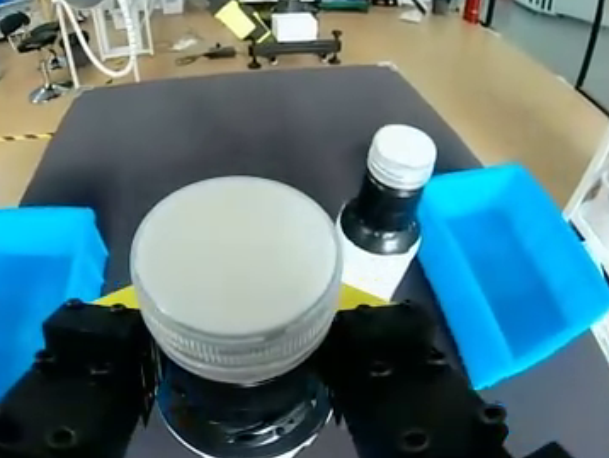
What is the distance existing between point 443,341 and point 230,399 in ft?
0.976

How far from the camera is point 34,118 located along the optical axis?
175.6 cm

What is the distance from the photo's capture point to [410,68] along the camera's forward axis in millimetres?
2502

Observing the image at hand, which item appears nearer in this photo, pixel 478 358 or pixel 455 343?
pixel 478 358

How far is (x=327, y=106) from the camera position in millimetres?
595

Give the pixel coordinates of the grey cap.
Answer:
[239,266]

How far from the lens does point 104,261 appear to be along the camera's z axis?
1.133ft

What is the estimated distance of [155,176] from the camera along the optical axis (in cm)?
45.1

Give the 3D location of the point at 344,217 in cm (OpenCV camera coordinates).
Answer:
(2.8, -0.8, 25.2)

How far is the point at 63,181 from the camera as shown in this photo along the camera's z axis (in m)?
0.424

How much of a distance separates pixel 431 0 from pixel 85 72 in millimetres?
3965

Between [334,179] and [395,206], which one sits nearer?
[395,206]

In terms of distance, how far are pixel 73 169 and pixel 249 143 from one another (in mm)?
267

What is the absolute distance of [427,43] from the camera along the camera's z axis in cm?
288.9

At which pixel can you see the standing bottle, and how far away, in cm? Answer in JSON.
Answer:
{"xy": [388, 198], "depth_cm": 21.2}

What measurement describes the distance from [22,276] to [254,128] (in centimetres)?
39.4

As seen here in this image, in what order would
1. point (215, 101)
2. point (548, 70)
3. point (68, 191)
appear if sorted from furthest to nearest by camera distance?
point (548, 70), point (215, 101), point (68, 191)

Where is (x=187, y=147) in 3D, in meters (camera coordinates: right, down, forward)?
(-0.170, -0.117, 0.496)

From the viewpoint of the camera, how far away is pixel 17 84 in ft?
6.729
